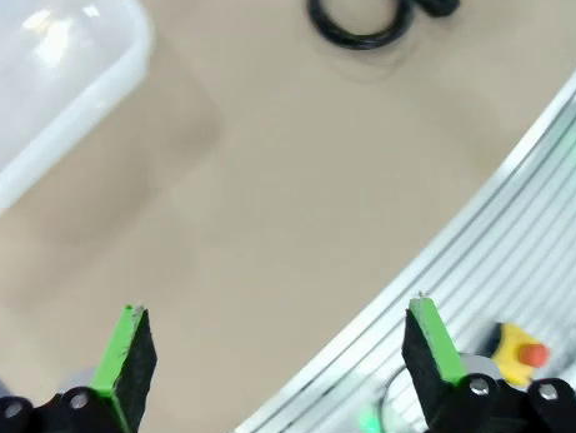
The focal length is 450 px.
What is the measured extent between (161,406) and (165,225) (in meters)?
0.21

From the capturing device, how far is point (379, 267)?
19.70 inches

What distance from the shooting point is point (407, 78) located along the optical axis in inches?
19.82

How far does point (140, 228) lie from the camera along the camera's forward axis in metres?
0.47

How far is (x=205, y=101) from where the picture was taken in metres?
0.48

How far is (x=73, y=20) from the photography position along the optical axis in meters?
0.45

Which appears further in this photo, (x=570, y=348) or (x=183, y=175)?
(x=570, y=348)

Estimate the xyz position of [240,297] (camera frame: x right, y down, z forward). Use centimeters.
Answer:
(-5.1, 8.7, 48.2)

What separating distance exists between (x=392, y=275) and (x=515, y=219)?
313 mm

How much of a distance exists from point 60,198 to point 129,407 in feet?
1.35

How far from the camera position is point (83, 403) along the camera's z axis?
93 mm

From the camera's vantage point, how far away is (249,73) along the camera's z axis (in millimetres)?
482

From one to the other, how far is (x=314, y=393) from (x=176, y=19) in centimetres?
54.3

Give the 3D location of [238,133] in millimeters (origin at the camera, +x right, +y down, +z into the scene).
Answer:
(-54, -89, 481)

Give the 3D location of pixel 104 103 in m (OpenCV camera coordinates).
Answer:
(-0.178, -0.108, 0.405)

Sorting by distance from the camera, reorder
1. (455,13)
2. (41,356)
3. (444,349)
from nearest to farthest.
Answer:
(444,349), (41,356), (455,13)

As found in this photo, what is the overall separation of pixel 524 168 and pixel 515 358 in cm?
30.6

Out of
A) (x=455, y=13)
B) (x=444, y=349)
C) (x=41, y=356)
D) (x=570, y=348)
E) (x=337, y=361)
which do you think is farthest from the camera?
(x=570, y=348)

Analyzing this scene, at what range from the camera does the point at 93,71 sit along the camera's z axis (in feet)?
1.50

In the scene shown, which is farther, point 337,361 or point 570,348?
point 570,348

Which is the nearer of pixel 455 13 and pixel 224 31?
pixel 224 31

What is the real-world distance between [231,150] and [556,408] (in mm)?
431

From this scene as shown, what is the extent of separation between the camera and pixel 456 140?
1.675 ft
